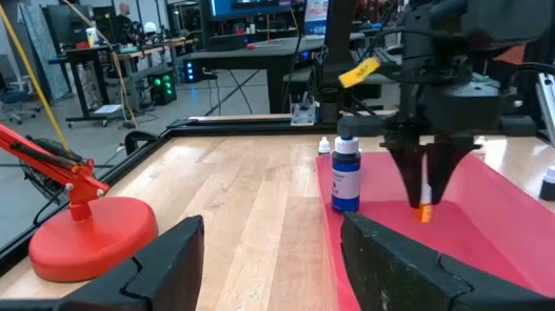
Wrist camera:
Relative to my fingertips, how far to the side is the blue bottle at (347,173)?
Just about 12.0 centimeters right.
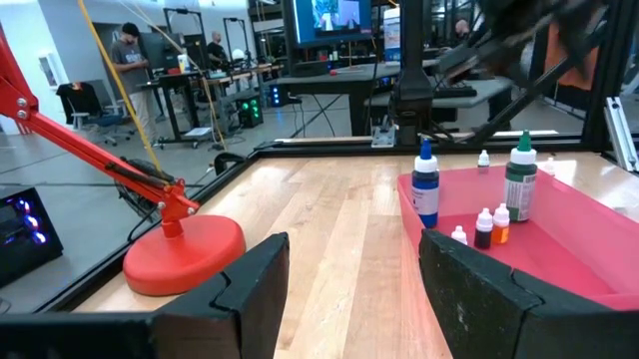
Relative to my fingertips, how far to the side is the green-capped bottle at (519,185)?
Just about 23.2 centimeters right.
